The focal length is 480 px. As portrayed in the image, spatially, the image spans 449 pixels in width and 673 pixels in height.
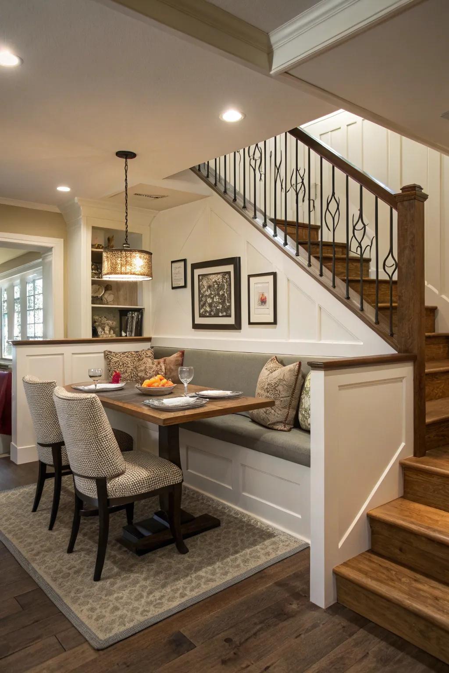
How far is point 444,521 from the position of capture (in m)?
2.27

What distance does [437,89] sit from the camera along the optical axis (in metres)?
2.50

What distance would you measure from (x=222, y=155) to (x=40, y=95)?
1.43m

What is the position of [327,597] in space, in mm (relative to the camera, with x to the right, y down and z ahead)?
(473, 1197, 2197)

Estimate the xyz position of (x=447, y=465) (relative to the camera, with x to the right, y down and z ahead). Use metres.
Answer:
(1.17, 0.67, 2.51)

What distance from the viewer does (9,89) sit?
255 centimetres

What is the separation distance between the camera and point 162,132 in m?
3.19

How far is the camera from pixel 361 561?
7.57ft

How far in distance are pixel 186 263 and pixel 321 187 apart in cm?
191

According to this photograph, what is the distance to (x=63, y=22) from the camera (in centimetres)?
196

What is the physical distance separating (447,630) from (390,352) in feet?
5.20

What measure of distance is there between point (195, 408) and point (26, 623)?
4.14 ft

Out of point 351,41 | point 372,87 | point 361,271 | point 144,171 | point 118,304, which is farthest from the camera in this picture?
point 118,304

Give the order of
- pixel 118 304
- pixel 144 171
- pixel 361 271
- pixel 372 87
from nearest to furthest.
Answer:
pixel 372 87, pixel 361 271, pixel 144 171, pixel 118 304

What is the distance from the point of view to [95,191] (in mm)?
4691

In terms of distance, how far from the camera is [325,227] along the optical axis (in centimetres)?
498

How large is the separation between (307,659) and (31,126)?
3252 millimetres

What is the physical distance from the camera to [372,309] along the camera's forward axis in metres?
3.28

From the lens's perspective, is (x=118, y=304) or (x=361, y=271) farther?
(x=118, y=304)

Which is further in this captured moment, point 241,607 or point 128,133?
point 128,133

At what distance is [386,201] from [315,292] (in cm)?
88

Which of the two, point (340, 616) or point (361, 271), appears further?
point (361, 271)

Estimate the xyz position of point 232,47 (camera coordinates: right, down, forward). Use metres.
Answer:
(0.04, -1.30, 2.15)
